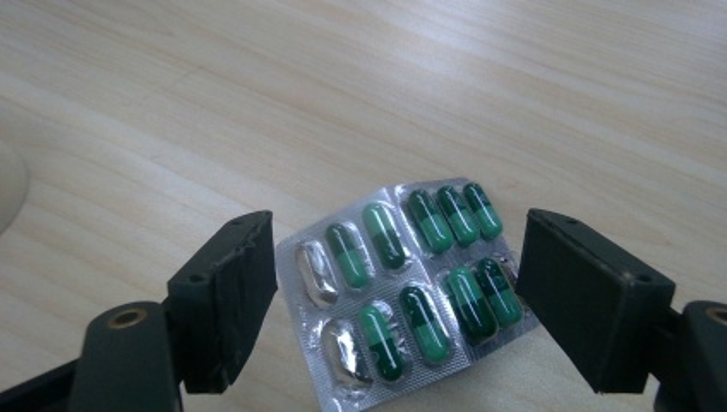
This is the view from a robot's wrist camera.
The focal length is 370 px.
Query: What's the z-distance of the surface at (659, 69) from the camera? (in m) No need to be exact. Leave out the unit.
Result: 0.18
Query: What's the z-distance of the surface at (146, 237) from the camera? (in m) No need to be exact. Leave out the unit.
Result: 0.13
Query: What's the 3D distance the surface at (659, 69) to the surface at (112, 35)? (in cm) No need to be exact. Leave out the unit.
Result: 25
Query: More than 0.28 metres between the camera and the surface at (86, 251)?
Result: no
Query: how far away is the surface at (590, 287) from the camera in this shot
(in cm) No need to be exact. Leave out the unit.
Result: 7
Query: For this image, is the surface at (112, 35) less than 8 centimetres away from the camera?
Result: no
